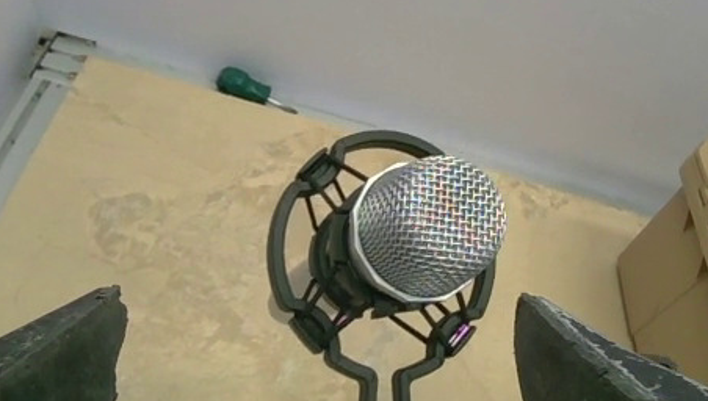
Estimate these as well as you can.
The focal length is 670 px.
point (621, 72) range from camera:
716 millimeters.
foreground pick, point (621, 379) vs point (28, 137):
Point (621, 379).
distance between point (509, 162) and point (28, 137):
529 millimeters.
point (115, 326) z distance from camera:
140 millimeters.
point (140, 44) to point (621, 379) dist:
736 millimeters.
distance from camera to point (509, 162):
815 millimeters.
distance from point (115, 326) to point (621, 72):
686 millimeters.
